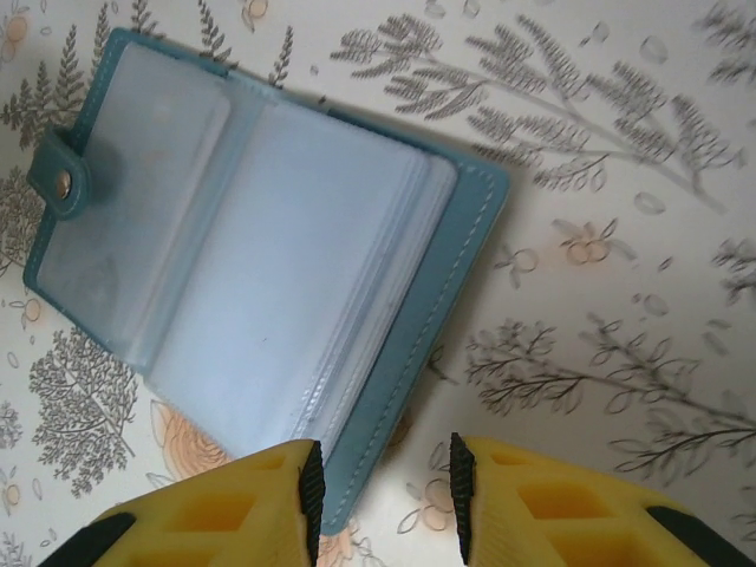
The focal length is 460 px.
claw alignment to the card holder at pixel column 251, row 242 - 0.038 meters left, then 0.026 meters up.
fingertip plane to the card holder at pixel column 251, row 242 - 0.055 meters.
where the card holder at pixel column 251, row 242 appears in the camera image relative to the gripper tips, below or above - Above.
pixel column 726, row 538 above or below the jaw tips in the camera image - Below.
